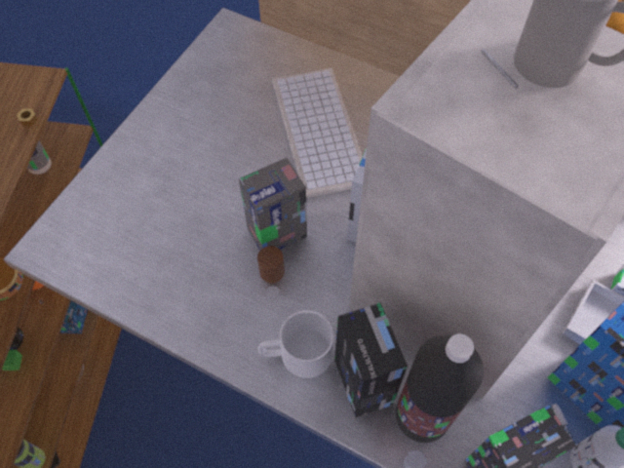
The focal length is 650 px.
> Estimate the real-world distance between the keyboard @ (318, 131) and the box @ (369, 359). Measure in cm.
Approx. 56.2 cm
> How far does the camera sit from the surface at (165, 54) in cm?
Approx. 247.8 cm
> Check whether the distance from the camera to the surface at (344, 374) exceeds 60 cm.
Yes
